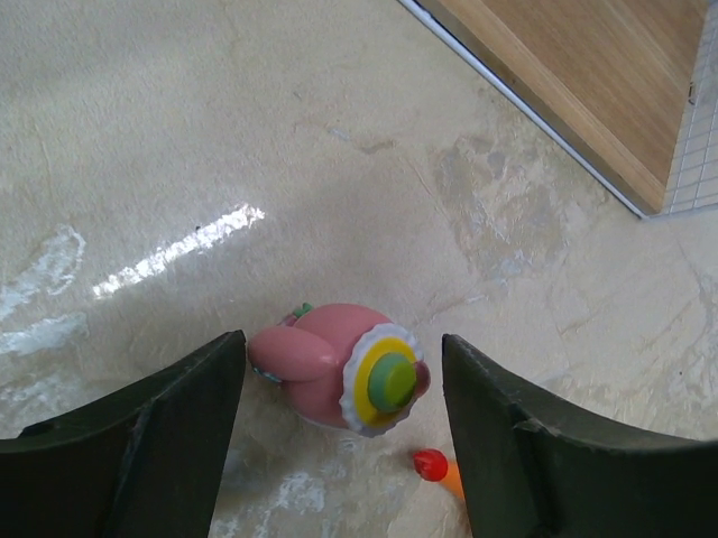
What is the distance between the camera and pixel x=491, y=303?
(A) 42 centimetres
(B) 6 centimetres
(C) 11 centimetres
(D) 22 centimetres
D
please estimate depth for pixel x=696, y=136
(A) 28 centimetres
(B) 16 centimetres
A
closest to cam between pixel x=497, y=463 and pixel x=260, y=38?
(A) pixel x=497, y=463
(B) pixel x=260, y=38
A
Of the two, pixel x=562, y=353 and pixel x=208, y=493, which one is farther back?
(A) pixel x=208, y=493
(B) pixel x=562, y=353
B
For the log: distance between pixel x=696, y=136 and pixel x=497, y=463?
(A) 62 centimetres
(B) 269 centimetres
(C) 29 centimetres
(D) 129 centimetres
C
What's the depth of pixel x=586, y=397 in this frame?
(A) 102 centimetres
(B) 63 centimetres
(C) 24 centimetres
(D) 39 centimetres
C
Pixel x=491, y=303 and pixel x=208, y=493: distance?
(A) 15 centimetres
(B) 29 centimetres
A
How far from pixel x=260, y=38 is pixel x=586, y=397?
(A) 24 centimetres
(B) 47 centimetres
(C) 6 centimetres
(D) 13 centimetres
A
